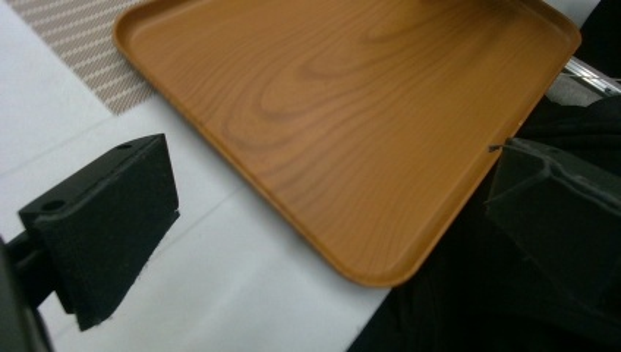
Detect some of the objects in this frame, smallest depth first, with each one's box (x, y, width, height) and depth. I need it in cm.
beige striped placemat: [7, 0, 147, 114], 22.8 cm
brown wooden tray: [114, 0, 466, 286], 23.4 cm

